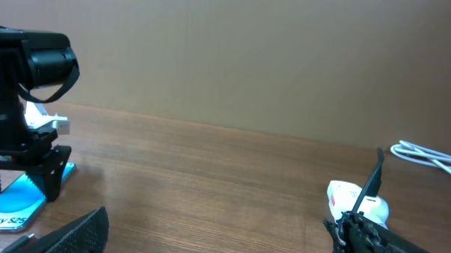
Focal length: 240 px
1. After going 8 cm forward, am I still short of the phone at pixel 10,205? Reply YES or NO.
YES
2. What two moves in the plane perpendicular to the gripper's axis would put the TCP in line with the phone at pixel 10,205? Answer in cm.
Left: 28.8 cm; down: 15.0 cm
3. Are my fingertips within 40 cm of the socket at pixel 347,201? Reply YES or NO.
YES
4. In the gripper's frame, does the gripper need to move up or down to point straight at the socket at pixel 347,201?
Down
